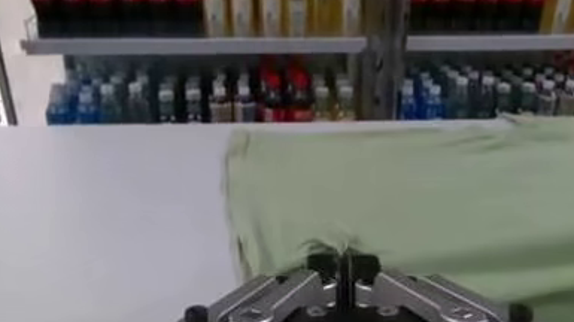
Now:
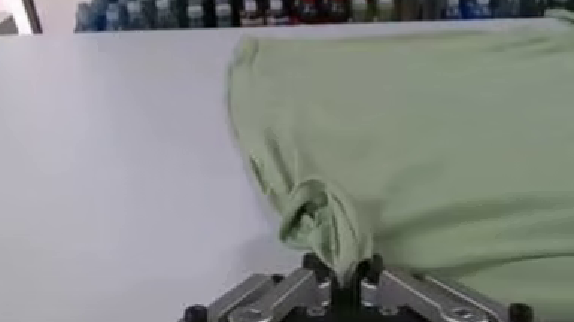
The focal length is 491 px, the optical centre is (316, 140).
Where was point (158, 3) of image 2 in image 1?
[131, 86]
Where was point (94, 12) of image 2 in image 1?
[68, 93]
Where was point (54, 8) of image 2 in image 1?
[28, 88]
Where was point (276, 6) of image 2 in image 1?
[244, 92]
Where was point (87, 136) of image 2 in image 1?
[68, 219]
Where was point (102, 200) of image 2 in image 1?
[81, 278]
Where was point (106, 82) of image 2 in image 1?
[86, 170]
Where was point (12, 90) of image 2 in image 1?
out of view
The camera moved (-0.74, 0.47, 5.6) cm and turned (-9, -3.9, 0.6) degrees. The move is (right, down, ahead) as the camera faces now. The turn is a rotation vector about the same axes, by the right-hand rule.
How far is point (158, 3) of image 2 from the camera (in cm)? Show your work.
Same point in image 1: (131, 86)
Lens distortion: small
With the camera's turn undone = (131, 86) rotated by (9, 3.9, -0.6) degrees = (163, 10)
Disparity in y = 10 - 3 = 7 px, too small to triangulate
Depth: about 121.1 cm
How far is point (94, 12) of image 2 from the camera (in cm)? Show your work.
Same point in image 1: (68, 93)
Lens distortion: small
With the camera's turn undone = (68, 93) rotated by (9, 3.9, -0.6) degrees = (102, 19)
Disparity in x = 102 - 94 = 8 px, too small to triangulate
Depth: about 123.6 cm
